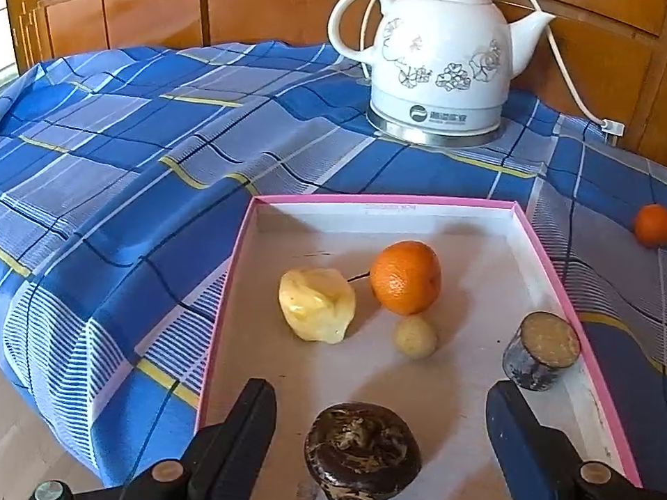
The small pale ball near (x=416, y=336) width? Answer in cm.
2.2 cm
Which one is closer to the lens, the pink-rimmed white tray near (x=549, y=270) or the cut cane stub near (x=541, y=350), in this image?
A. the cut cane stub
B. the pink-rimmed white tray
A
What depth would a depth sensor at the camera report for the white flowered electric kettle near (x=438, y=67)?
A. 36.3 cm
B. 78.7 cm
A
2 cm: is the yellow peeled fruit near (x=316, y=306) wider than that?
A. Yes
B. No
A
